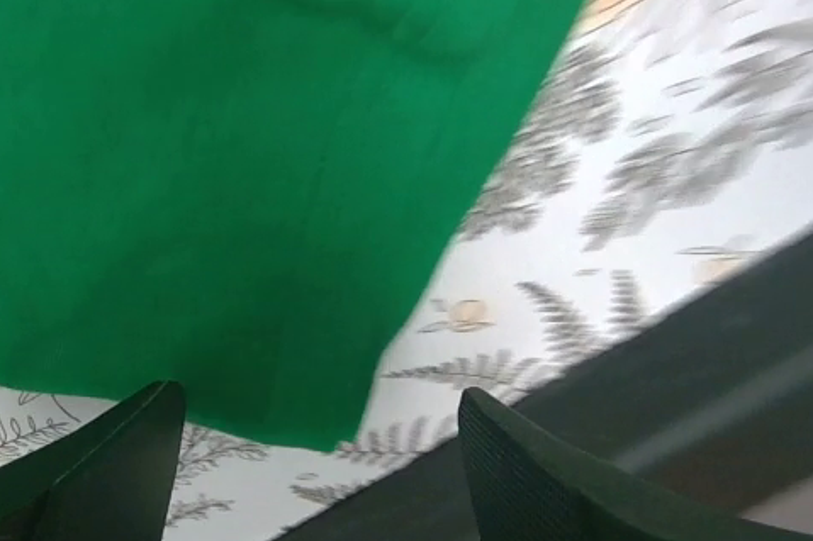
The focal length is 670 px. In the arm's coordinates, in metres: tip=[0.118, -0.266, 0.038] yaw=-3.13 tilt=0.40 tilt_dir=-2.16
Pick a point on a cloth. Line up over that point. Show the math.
Cloth: at (128, 146)
Going straight down, the gripper lands at: (296, 350)
Offset right in the picture ≈ -0.033 m
Offset up in the picture ≈ 0.054 m
Picture right, in the arm's axes = (cos(yaw), sin(yaw)) = (cos(-3.13), sin(-3.13)) = (-1.000, -0.012)
Picture up, in the arm's axes = (-sin(yaw), cos(yaw)) = (0.012, -1.000)
Move = offset right × picture right + offset up × picture up = -0.033 × (-1.000, -0.012) + 0.054 × (0.012, -1.000) = (0.034, -0.054) m
New position = tip + move = (0.118, -0.266) + (0.034, -0.054) = (0.152, -0.320) m
Length of the move = √(0.034² + (-0.054)²) = 0.064 m
Already lined up (within 0.02 m)? 0.064 ≥ 0.02, so no
